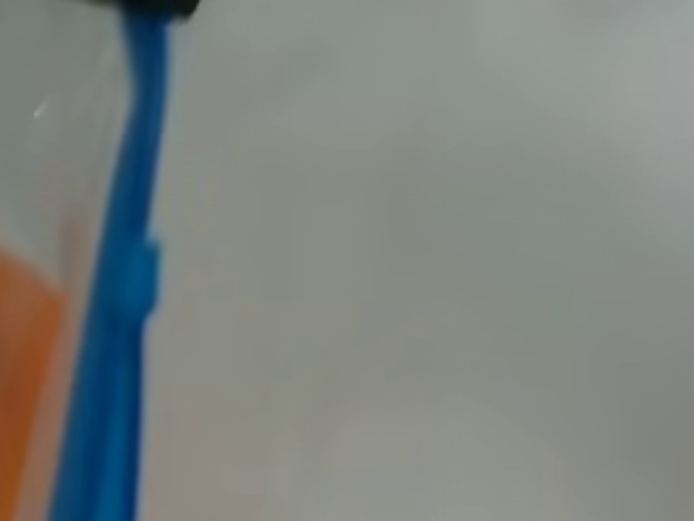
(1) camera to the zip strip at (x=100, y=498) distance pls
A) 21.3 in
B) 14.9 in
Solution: B) 14.9 in
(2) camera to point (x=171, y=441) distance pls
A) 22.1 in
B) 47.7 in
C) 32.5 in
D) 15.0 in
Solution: D) 15.0 in
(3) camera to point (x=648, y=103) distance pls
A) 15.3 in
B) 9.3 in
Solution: A) 15.3 in
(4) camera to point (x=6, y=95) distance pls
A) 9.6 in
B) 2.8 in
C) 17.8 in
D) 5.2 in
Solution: C) 17.8 in
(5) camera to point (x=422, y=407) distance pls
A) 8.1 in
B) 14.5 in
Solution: B) 14.5 in
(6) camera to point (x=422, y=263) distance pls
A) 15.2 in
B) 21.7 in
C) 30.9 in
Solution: A) 15.2 in
